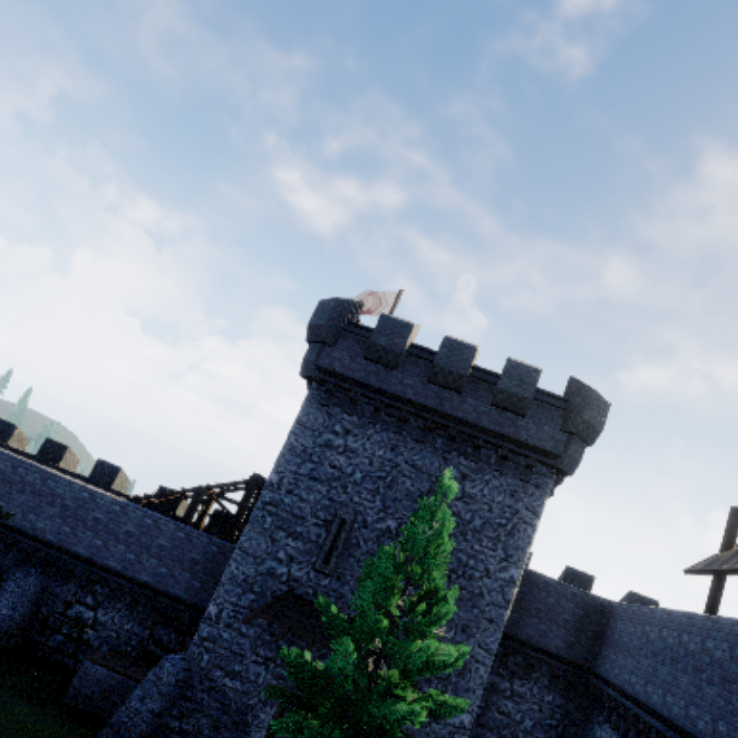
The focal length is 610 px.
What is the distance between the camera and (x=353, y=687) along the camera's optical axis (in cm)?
1222

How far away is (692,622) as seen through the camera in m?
14.1

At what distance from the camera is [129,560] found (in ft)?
84.5

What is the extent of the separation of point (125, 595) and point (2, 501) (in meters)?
6.62

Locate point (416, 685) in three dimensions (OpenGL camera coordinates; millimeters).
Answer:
(1622, -10344, -19300)

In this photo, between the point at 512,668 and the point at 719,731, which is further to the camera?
the point at 512,668

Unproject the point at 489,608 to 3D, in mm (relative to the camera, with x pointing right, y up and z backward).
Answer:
(4239, -8370, -20422)

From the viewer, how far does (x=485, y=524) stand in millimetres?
21375

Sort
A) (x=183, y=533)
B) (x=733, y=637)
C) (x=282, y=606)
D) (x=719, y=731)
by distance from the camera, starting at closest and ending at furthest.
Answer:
(x=719, y=731)
(x=733, y=637)
(x=282, y=606)
(x=183, y=533)

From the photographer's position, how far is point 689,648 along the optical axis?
13.7m

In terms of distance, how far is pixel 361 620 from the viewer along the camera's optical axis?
12690 mm

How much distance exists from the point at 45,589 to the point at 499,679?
61.1 feet

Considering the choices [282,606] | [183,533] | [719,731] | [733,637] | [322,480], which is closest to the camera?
[719,731]

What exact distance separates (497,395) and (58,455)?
22.7 meters

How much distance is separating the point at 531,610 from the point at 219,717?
11.5 m

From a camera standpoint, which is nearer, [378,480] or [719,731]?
[719,731]

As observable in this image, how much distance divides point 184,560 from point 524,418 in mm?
14796

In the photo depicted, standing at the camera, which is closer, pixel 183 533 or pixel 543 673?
pixel 543 673

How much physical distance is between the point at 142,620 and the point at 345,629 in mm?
15403

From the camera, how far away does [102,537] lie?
1033 inches

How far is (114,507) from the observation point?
87.3 feet

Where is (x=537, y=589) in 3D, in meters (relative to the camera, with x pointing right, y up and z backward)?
(6.57, -8.60, -22.62)

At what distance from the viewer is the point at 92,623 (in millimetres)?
25621
